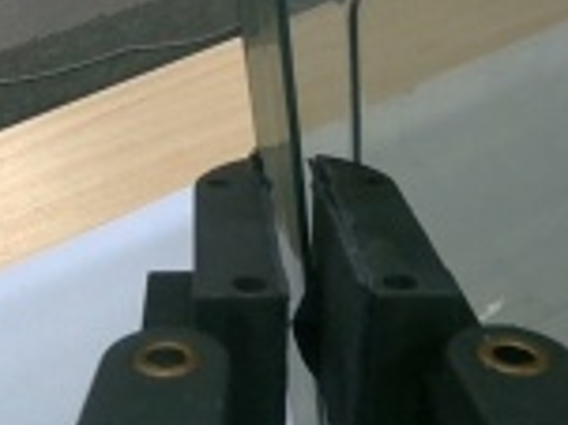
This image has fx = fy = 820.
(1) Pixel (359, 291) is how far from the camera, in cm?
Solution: I'd say 7.9 cm.
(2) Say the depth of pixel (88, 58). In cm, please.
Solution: 150.6 cm, roughly.
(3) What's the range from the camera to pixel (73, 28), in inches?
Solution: Close to 62.1 in.
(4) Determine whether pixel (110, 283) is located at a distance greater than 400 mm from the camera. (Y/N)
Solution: N
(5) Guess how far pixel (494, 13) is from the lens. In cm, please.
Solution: I'd say 11.9 cm.
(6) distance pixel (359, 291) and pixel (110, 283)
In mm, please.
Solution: 194 mm
